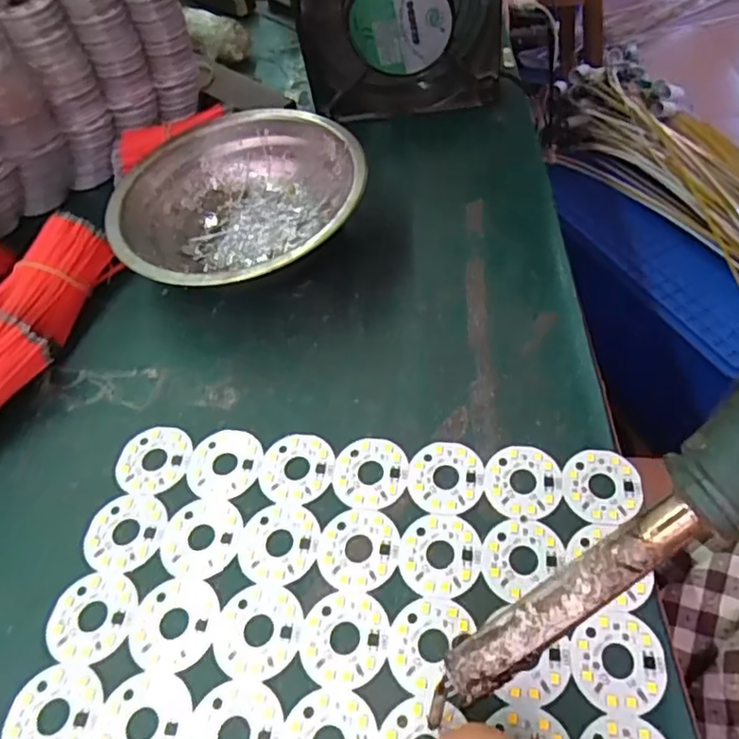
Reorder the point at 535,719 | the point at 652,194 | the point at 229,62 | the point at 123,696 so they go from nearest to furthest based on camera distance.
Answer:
the point at 535,719 < the point at 123,696 < the point at 229,62 < the point at 652,194

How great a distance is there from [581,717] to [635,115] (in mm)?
1019

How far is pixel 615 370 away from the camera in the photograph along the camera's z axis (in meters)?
0.819

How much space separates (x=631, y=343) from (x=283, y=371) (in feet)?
2.234

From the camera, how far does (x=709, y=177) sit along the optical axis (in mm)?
947

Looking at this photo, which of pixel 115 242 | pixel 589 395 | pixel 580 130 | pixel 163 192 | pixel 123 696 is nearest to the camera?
pixel 123 696

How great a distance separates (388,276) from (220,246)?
0.314 ft

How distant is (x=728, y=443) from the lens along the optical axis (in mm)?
155

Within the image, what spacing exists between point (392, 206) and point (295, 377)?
4.83 inches

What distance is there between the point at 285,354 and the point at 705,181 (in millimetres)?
913

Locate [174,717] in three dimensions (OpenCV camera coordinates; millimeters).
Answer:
(-63, 113, 219)

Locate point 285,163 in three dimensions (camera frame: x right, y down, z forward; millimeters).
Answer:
(-48, -119, 355)

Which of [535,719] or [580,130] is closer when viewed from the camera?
[535,719]

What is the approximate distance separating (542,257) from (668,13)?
2088mm

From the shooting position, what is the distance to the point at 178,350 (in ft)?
1.001

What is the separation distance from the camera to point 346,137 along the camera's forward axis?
0.322 metres

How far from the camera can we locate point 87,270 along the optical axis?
1.055ft

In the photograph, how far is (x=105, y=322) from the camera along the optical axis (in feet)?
1.063

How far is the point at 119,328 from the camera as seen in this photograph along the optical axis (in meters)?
0.319

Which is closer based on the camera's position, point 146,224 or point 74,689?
point 74,689

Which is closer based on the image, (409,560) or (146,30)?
(409,560)

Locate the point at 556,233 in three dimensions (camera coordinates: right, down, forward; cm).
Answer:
(9.9, -7.2, 31.8)

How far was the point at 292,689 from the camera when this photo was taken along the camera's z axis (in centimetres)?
21.9
